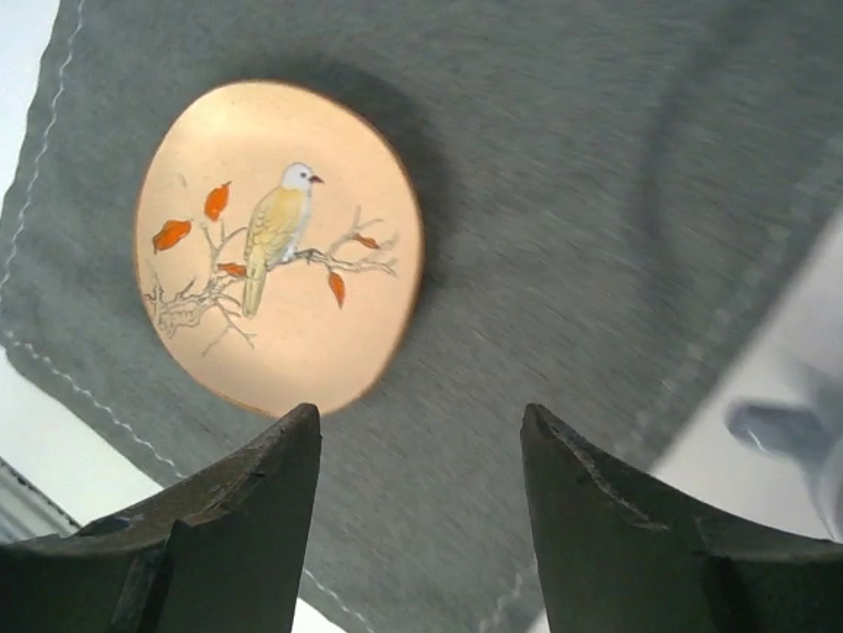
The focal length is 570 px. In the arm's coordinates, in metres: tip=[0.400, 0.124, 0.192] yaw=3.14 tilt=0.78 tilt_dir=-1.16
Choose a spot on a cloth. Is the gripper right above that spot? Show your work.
Cloth: at (569, 220)
Spot straight below the gripper: (542, 321)
Gap right in the picture: about 0.012 m
Gap up in the picture: about 0.055 m
Picture right, in the arm's axes = (cos(yaw), sin(yaw)) = (cos(3.14), sin(3.14)) = (-1.000, 0.002)
Picture up, in the arm's axes = (-sin(yaw), cos(yaw)) = (-0.002, -1.000)
Move = gap right * picture right + gap up * picture up = 0.012 * (-1.000, 0.002) + 0.055 * (-0.002, -1.000) = (-0.012, -0.055) m
New position = tip + move = (0.400, 0.124) + (-0.012, -0.055) = (0.388, 0.069) m
Distance to move = sqrt((-0.012)^2 + (-0.055)^2) = 0.056 m
Lined up (within 0.02 m)? 0.056 >= 0.02, so no
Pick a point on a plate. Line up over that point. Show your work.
Plate: at (279, 246)
Spot straight below the gripper: (542, 321)
Gap right in the picture: about -0.163 m
Gap up in the picture: about 0.040 m
Picture right, in the arm's axes = (cos(yaw), sin(yaw)) = (cos(3.14), sin(3.14)) = (-1.000, 0.002)
Picture up, in the arm's axes = (-sin(yaw), cos(yaw)) = (-0.002, -1.000)
Move = gap right * picture right + gap up * picture up = -0.163 * (-1.000, 0.002) + 0.040 * (-0.002, -1.000) = (0.163, -0.040) m
New position = tip + move = (0.400, 0.124) + (0.163, -0.040) = (0.563, 0.084) m
Distance to move = sqrt(0.163^2 + (-0.040)^2) = 0.168 m
Lined up to begin with (within 0.02 m)? 0.168 >= 0.02, so no
